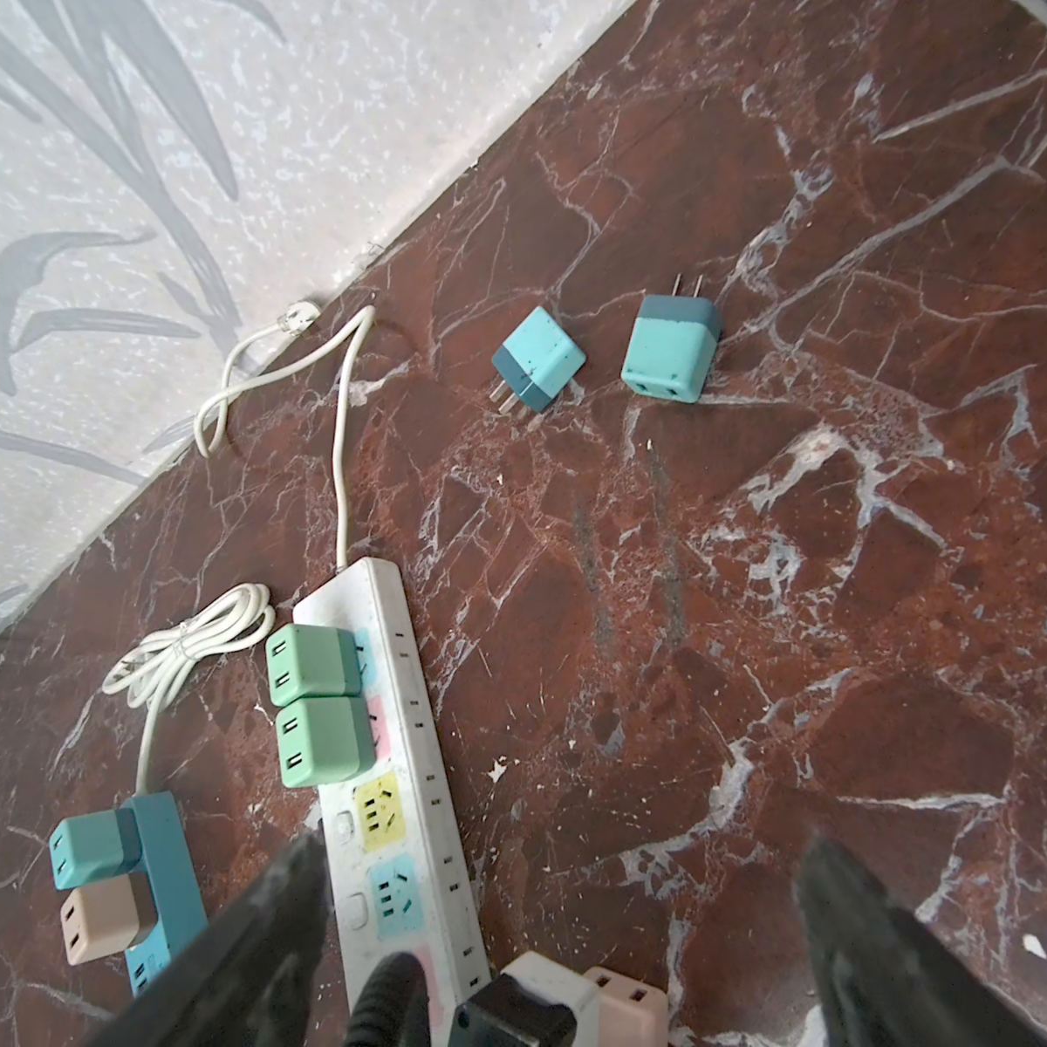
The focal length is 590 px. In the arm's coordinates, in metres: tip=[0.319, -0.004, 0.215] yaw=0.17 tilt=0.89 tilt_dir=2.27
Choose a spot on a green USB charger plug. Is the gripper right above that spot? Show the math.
Green USB charger plug: at (678, 325)
Spot straight below the gripper: (789, 759)
Error right in the picture ≈ -0.029 m
Error up in the picture ≈ 0.202 m
Picture right, in the arm's axes = (cos(yaw), sin(yaw)) = (cos(0.17), sin(0.17)) = (0.986, 0.169)
Picture up, in the arm's axes = (-sin(yaw), cos(yaw)) = (-0.169, 0.986)
Move = error right × picture right + error up × picture up = -0.029 × (0.986, 0.169) + 0.202 × (-0.169, 0.986) = (-0.063, 0.194) m
Goal = tip + move = (0.319, -0.004) + (-0.063, 0.194) = (0.256, 0.190) m
Distance to move = √((-0.063)² + 0.194²) = 0.204 m
Lined up (within 0.02 m)? 0.204 ≥ 0.02, so no
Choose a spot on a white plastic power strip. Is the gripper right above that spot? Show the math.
White plastic power strip: at (399, 866)
Spot straight below the gripper: (789, 759)
Error right in the picture ≈ -0.205 m
Error up in the picture ≈ -0.058 m
Picture right, in the arm's axes = (cos(yaw), sin(yaw)) = (cos(0.17), sin(0.17)) = (0.986, 0.169)
Picture up, in the arm's axes = (-sin(yaw), cos(yaw)) = (-0.169, 0.986)
Move = error right × picture right + error up × picture up = -0.205 × (0.986, 0.169) + (-0.058) × (-0.169, 0.986) = (-0.192, -0.092) m
Goal = tip + move = (0.319, -0.004) + (-0.192, -0.092) = (0.127, -0.096) m
Distance to move = √((-0.192)² + (-0.092)²) = 0.213 m
Lined up (within 0.02 m)? 0.213 ≥ 0.02, so no
